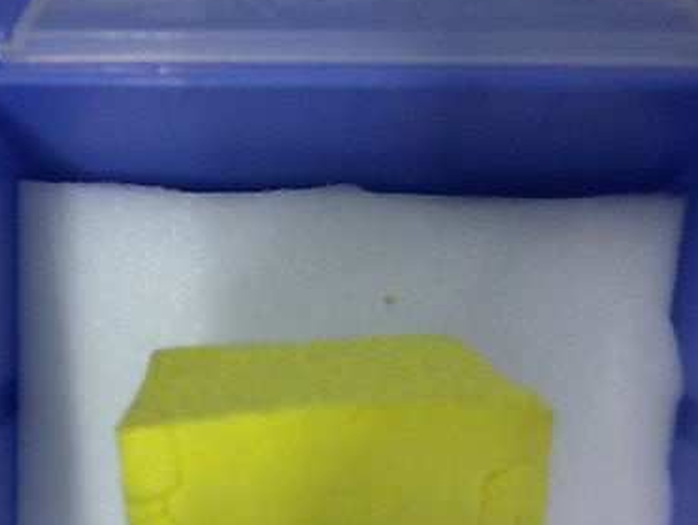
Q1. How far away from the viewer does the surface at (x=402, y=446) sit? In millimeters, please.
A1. 119

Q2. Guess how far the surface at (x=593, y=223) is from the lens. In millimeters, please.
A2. 227

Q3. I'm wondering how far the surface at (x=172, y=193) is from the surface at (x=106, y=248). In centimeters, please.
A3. 2.2

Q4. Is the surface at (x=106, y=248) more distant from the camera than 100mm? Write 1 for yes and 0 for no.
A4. 1

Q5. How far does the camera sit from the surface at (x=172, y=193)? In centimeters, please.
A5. 22.0

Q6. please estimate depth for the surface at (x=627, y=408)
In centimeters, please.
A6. 23.0

